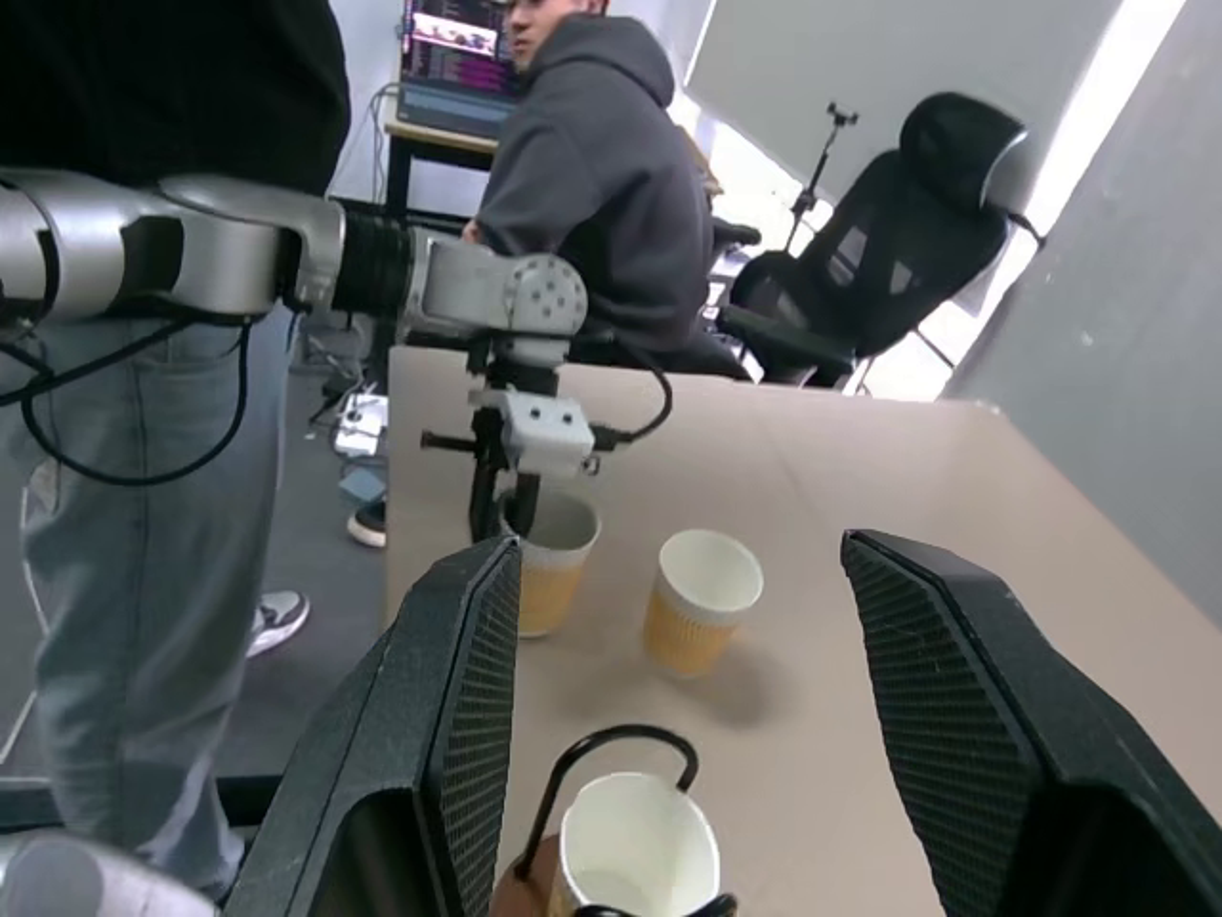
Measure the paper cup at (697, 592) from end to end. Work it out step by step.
Real size ≈ 9.6 cm
Opposite edges: (654, 657), (733, 539)
Size in the image = √((733 - 654)² + (657 - 539)²) = 142 px
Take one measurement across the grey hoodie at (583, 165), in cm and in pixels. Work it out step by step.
Real size ≈ 31.4 cm
Opposite edges: (502, 141), (707, 203)
Size in the image = √((707 - 502)² + (203 - 141)²) = 214 px
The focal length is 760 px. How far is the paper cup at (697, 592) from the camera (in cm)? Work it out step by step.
Distance from the camera = focal length · real size / size in the image = 760 · 9.6 / 142 = 51.4 cm
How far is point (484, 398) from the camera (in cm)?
45.8
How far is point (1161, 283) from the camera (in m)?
0.928
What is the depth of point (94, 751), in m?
0.736
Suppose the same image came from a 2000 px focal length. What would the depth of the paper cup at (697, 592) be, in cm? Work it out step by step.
Distance from the camera = focal length · real size / size in the image = 2000 · 9.6 / 142 = 135.2 cm
